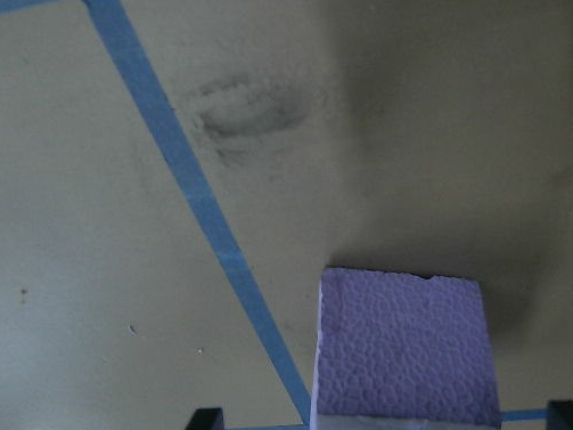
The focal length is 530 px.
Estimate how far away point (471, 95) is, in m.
0.147
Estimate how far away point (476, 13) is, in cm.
13.2
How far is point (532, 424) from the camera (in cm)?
27.0
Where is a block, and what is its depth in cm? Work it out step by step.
Position in the image: (406, 373)
Edges: (314, 379), (496, 392)
Apparent span = √((496 - 314)² + (392 - 379)²) = 182 px
Physical span ≈ 5.6 cm
Distance = focal length · physical span / apparent span = 530 · 5.6 / 182 = 16.3 cm
